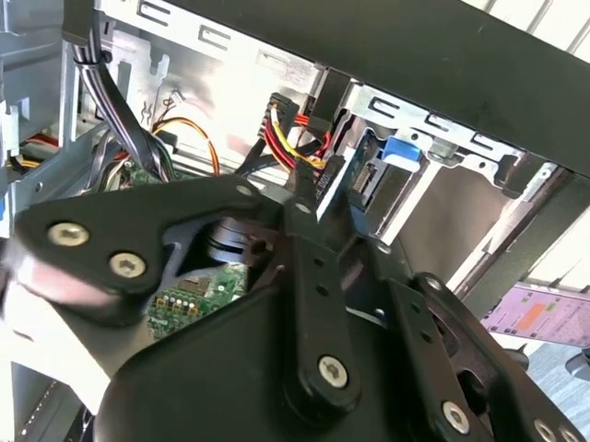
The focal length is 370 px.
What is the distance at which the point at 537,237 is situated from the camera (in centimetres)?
16.8

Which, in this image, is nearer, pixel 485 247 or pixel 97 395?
pixel 97 395

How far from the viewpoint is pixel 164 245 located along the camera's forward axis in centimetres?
8.3

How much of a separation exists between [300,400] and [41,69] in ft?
0.934

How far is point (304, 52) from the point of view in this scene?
5.13 inches

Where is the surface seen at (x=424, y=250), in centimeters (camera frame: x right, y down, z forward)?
(9.7, 2.3, 27.1)

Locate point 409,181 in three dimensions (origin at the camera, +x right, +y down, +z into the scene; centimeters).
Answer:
(5.7, -1.8, 18.0)

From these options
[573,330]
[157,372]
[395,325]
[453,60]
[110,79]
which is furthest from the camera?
[573,330]

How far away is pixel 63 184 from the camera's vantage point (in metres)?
0.230

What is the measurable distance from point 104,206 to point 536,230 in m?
0.176

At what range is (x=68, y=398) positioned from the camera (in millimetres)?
352

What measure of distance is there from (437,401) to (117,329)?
6.1 cm

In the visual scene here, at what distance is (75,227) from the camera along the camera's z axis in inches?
2.81

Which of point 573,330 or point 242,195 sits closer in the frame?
point 242,195

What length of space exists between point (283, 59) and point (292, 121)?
0.064 metres

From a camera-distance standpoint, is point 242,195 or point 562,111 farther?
point 562,111

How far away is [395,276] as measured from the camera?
0.370 feet

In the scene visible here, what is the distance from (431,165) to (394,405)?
0.415 ft

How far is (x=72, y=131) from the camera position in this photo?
21.9 centimetres

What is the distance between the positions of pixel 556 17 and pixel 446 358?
1.021ft

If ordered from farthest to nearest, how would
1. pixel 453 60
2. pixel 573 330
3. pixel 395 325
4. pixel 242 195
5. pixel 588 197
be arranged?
pixel 573 330 > pixel 588 197 > pixel 453 60 > pixel 242 195 > pixel 395 325

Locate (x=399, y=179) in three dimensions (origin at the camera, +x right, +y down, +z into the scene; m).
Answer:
(0.052, -0.020, 0.179)

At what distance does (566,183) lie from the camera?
0.154 metres
